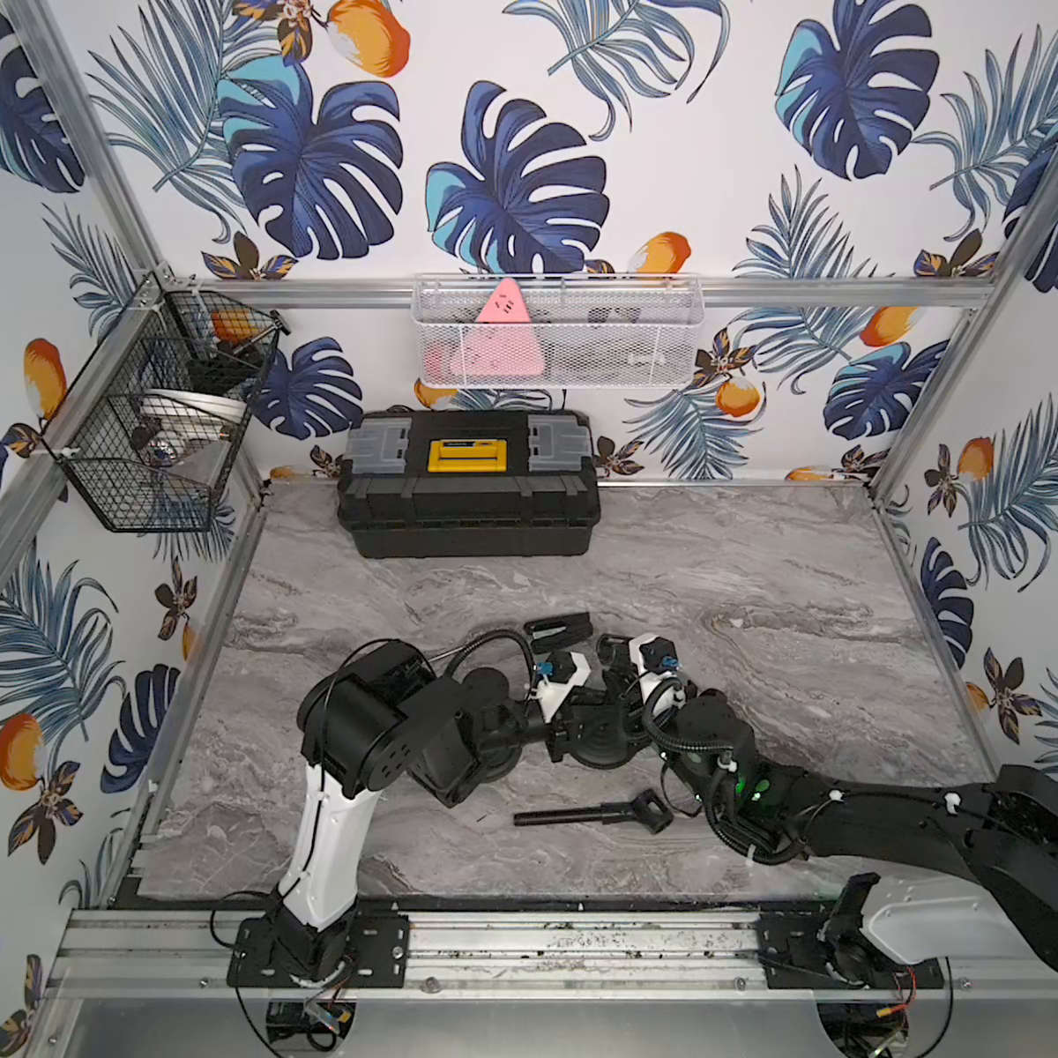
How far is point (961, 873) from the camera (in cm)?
48.1
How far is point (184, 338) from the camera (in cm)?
97.8
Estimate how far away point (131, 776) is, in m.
0.914
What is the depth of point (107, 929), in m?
0.787
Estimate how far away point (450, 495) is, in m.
1.005
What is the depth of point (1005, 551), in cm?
93.8
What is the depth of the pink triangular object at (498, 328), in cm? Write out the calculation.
Physical size ~ 12.7 cm
Endpoints: (498, 281), (498, 376)
Size in pixels = 376 - 281 = 95 px
Focal length ~ 660 px
Depth = focal length * physical size / size in pixels = 660 * 12.7 / 95 = 88.2 cm
